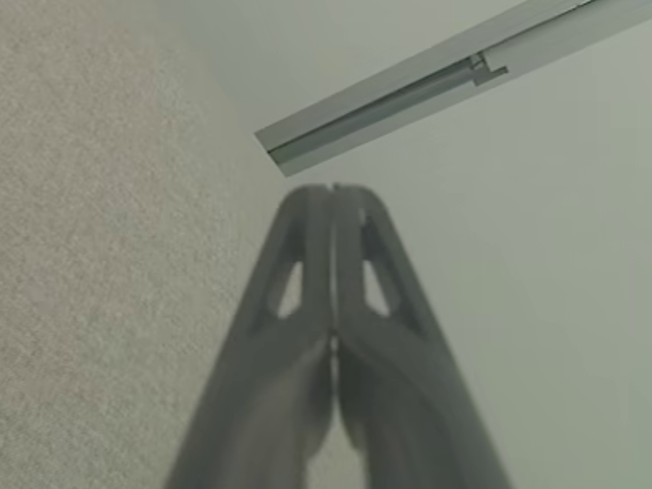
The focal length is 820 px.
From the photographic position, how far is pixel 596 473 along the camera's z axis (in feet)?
3.909

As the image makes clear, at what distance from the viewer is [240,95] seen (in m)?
0.790

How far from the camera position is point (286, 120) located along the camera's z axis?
2.671 feet

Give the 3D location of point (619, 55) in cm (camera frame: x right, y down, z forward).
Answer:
(28.4, -18.3, 76.4)

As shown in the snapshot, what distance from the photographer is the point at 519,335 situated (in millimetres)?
1014

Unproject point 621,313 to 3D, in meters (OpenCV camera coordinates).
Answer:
(0.357, 0.082, 0.987)

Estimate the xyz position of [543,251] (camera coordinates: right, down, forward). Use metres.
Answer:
(0.247, 0.007, 0.927)

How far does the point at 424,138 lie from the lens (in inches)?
32.74

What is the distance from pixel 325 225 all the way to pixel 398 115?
2.418 feet

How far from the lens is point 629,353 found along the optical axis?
40.55 inches

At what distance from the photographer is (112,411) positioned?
0.256 m

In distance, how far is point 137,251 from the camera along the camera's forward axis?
0.299 m

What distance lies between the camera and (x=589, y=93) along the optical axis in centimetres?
79.2
